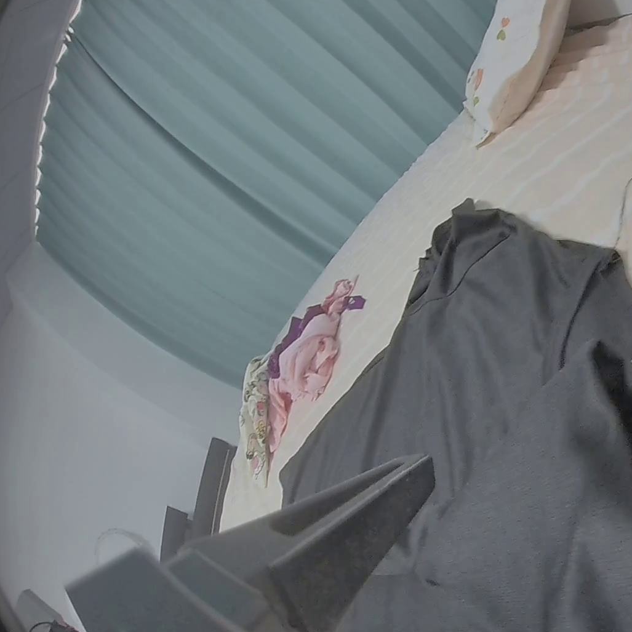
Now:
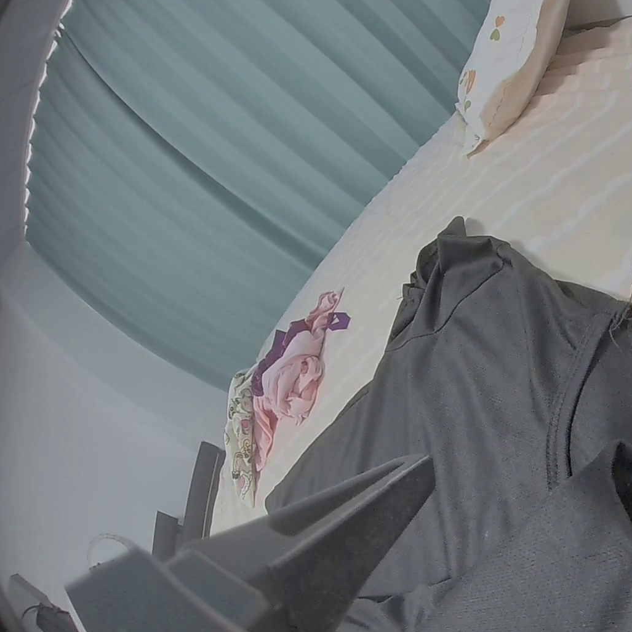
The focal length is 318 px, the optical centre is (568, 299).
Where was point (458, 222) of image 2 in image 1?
[469, 202]
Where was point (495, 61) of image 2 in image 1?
[501, 59]
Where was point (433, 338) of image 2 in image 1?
[446, 300]
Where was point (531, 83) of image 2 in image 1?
[535, 79]
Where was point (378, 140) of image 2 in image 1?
[388, 138]
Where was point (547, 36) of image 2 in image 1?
[549, 35]
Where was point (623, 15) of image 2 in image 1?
[620, 14]
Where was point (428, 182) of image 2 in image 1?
[439, 174]
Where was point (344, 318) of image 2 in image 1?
[359, 300]
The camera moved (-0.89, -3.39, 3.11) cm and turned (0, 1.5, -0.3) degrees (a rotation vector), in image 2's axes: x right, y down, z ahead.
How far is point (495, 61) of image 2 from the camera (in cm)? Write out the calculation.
In image 1: (501, 59)
Lens distortion: too large to triangulate
Depth by eye ≈ 44.3 cm
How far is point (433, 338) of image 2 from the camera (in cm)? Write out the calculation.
In image 1: (446, 300)
Lens distortion: too large to triangulate
Depth by eye ≈ 26.1 cm
